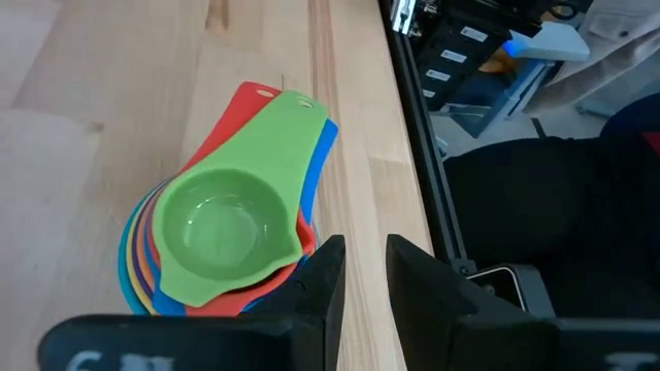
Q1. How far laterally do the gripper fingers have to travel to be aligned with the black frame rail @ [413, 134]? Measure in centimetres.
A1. 6.7 centimetres right

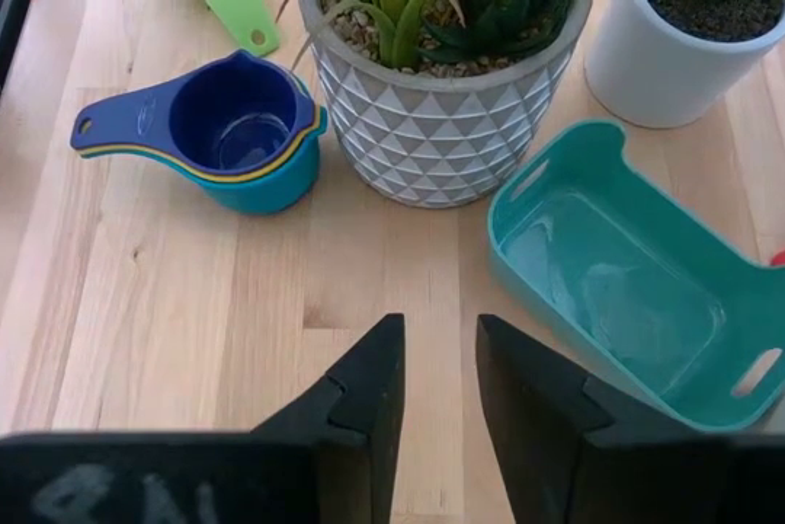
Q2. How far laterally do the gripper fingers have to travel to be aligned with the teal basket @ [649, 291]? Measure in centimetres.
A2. 13.8 centimetres right

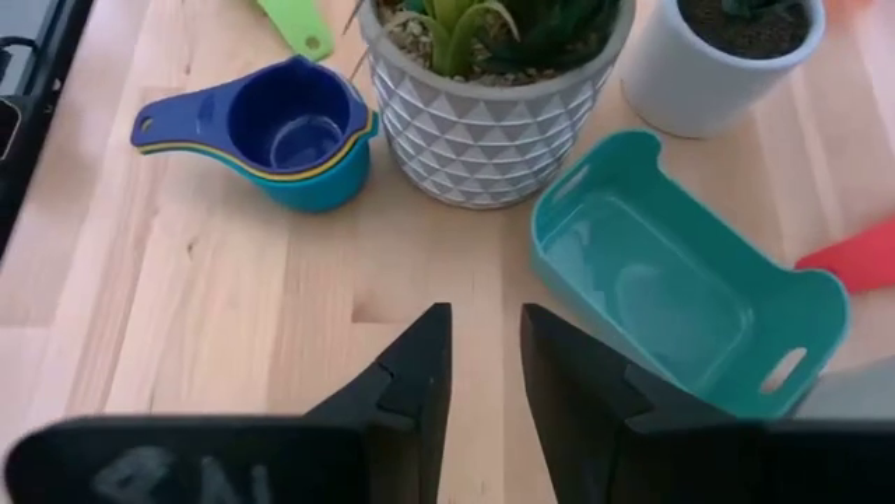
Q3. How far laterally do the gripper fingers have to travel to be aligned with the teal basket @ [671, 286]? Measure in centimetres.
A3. 13.2 centimetres right

